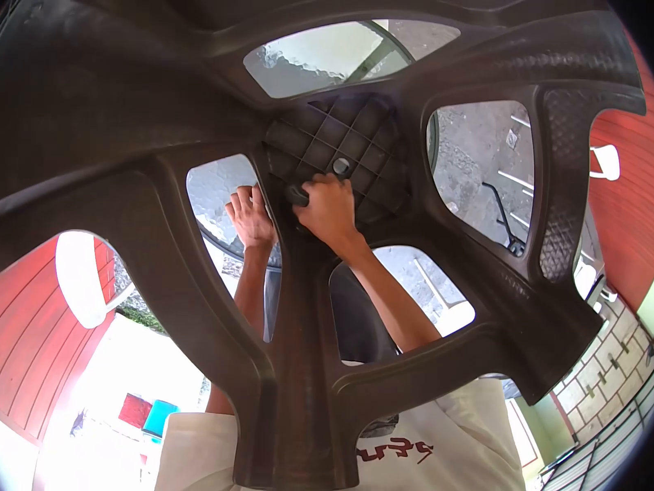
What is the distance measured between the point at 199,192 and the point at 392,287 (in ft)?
1.342

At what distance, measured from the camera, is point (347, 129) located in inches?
17.45

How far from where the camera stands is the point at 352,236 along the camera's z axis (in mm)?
391

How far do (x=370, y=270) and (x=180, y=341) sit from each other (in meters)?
0.288

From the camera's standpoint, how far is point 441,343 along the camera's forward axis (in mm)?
278

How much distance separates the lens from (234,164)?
17.45 inches

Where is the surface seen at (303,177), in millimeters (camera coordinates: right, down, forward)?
(-45, -134, 479)

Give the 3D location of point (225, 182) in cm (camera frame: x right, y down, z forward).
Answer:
(-19.7, -12.5, 45.3)

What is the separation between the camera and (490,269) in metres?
0.305

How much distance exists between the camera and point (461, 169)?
1278mm

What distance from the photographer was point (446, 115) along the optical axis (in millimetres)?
1126

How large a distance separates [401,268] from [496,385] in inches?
49.25

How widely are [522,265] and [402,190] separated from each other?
0.998 feet

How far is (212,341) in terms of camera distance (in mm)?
183

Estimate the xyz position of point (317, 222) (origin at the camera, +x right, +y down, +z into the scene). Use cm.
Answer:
(-1.5, -3.6, 39.3)

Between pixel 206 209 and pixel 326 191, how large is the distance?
0.266m

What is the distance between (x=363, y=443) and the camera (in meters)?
0.231
